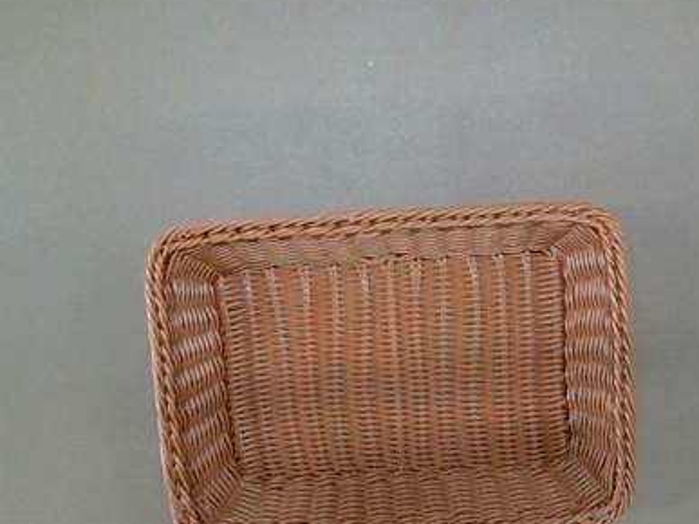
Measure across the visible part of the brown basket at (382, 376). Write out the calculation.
Physical size: about 33.7 cm
Opposite edges: (158, 388), (631, 366)
Size in the image = sqrt((631 - 158)^2 + (388 - 366)^2) = 474 px
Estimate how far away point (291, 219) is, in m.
0.49
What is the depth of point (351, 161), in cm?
54.9
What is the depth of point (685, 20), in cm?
53.8
